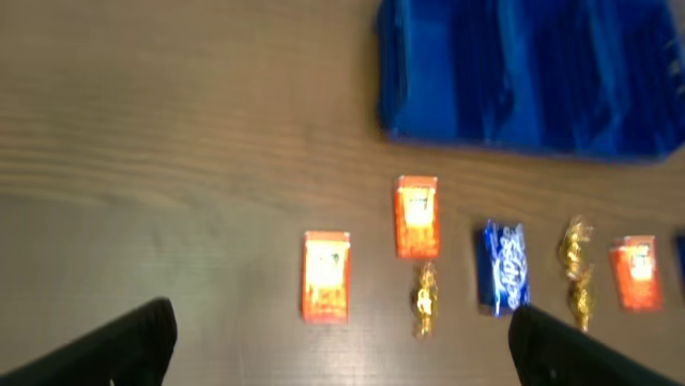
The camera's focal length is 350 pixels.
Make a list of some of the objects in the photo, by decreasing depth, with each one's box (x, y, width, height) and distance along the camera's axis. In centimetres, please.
orange snack packet: [611, 236, 52, 75]; 36.0 cm
gold wrapped candy: [560, 217, 33, 115]; 35.0 cm
orange snack packet: [395, 176, 45, 83]; 31.9 cm
blue plastic tray: [376, 0, 309, 161]; 31.1 cm
blue snack packet: [476, 221, 54, 95]; 30.9 cm
gold wrapped candy: [414, 263, 24, 76]; 30.9 cm
orange snack packet: [302, 232, 48, 91]; 30.0 cm

